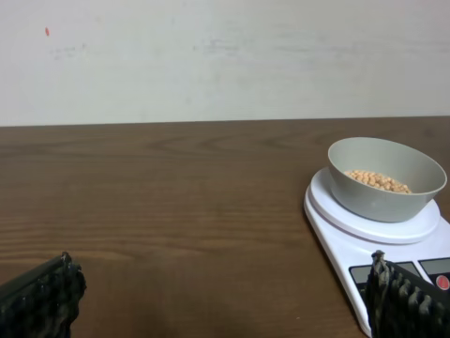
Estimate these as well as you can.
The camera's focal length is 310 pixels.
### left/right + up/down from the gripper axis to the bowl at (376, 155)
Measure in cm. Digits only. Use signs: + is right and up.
(18.6, -7.8)

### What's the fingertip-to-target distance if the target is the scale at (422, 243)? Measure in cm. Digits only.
29.8

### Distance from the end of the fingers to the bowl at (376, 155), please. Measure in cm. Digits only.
34.1

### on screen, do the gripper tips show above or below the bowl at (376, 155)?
below

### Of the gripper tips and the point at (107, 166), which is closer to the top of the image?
the point at (107, 166)

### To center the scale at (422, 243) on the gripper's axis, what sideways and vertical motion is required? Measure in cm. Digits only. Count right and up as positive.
(20.1, -13.3)

